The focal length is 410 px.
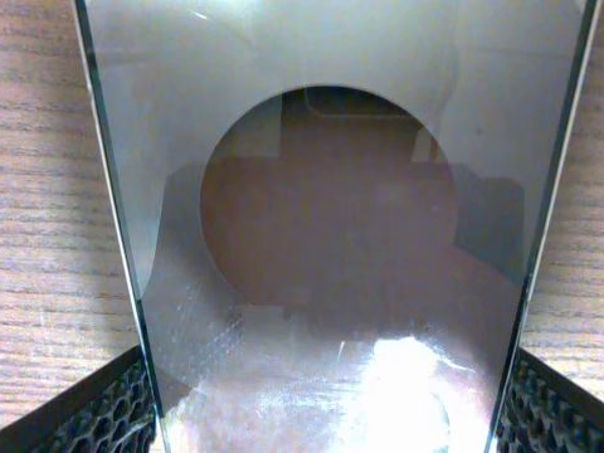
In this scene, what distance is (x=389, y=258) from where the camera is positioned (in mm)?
82

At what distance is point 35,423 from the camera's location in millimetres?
63

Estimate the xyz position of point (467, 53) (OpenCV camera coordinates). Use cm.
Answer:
(2.9, -3.0, 6.9)

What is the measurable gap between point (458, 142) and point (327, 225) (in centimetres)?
2.9

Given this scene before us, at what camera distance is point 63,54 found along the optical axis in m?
0.075

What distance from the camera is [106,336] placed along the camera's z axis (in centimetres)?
9.9

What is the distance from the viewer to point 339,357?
0.090 metres

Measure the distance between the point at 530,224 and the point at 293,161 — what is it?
1.92 inches

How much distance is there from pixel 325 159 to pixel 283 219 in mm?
14

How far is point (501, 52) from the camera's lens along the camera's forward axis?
2.69 inches

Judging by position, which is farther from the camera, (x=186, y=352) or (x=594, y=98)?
(x=186, y=352)

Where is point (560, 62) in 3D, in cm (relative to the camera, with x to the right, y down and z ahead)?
(4.6, -2.9, 6.8)

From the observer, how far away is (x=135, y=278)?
3.44 inches

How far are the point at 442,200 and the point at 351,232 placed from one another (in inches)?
0.74

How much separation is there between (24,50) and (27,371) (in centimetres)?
7.5

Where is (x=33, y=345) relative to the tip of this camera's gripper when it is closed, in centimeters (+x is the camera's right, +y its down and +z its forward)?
(-6.9, -0.6, 0.6)

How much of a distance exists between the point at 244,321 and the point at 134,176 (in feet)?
0.121

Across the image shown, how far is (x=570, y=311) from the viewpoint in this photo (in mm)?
88

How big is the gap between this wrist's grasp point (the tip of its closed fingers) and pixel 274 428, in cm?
1.9

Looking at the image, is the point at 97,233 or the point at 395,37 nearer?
the point at 395,37

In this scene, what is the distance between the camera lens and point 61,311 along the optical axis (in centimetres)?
9.6

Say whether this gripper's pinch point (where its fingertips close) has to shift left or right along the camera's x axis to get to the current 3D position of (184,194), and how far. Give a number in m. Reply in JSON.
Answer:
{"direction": "left", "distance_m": 0.028}

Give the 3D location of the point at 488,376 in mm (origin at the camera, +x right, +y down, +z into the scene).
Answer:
(43, 34, 90)
